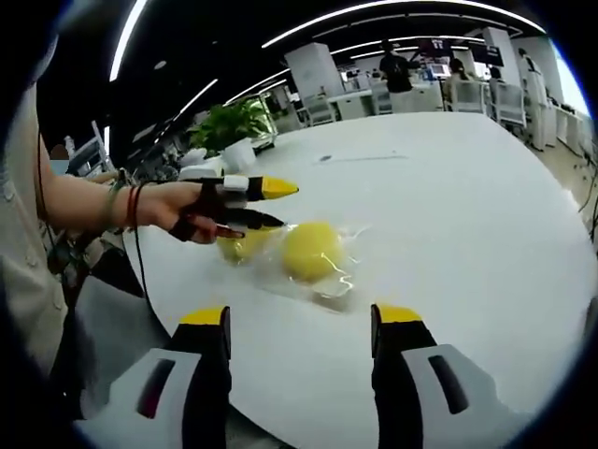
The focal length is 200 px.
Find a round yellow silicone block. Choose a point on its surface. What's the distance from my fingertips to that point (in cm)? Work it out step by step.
Where the fingertips would meet: at (316, 301), depth ≈ 12.8 cm
Round yellow silicone block: at (312, 248), depth ≈ 24.5 cm
Ahead = object depth - fingertip depth = 24.5 - 12.8 = 11.7 cm
Right of the fingertips ≈ 0.4 cm
Down from the fingertips ≈ -2.2 cm
Total distance = √(ahead² + right² + down²) = √(11.7² + 0.4² + (-2.2)²) = 11.9 cm
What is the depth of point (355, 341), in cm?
16.7
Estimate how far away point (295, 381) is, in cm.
15.0
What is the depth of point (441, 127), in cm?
52.2
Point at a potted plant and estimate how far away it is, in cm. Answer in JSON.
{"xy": [229, 128], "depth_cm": 72.6}
